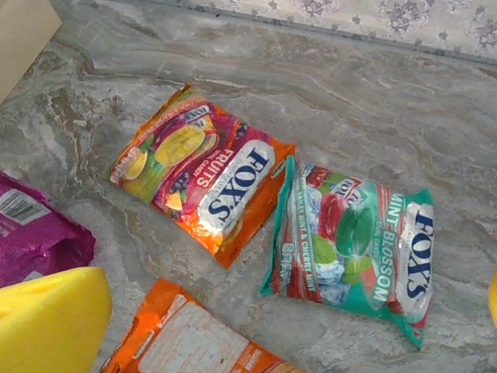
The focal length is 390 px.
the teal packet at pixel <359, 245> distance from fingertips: 23.3 centimeters
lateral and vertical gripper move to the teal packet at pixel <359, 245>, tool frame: right: 5.1 centimeters; down: 14.2 centimeters
